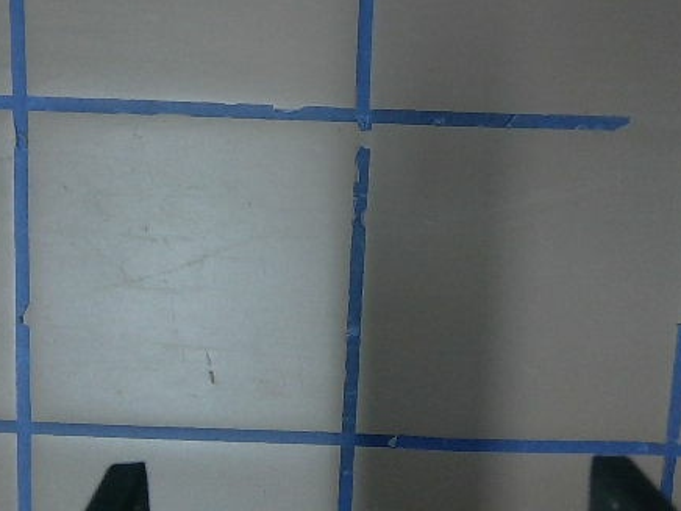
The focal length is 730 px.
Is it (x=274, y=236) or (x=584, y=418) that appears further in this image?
(x=584, y=418)

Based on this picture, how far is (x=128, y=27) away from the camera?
1.569 feet

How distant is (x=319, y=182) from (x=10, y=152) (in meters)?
0.21

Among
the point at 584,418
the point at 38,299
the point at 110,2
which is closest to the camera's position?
the point at 110,2

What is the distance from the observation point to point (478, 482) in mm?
560

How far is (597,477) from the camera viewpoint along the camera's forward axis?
5.22 inches

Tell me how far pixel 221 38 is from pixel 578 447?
392mm

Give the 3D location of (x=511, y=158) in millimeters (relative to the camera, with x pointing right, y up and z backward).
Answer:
(118, 67, -508)

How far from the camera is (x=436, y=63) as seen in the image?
0.49 meters

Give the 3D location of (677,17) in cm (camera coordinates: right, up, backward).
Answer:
(22.7, 16.0, -49.0)

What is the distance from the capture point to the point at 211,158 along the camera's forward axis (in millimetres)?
500

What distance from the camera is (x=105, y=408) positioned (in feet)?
1.76

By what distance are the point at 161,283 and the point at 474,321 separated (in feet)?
0.74

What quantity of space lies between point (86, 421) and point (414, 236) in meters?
0.28

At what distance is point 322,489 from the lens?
557 millimetres

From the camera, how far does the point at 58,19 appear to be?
0.47m

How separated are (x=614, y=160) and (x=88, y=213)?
0.37 m

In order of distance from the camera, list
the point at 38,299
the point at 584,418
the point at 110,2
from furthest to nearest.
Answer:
1. the point at 584,418
2. the point at 38,299
3. the point at 110,2

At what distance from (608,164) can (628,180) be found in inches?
0.73

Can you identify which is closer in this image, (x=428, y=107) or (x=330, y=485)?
(x=428, y=107)

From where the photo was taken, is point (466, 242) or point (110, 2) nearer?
point (110, 2)

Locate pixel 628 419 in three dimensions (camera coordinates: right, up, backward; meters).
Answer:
(0.212, -0.120, -0.554)

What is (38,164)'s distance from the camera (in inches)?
19.55
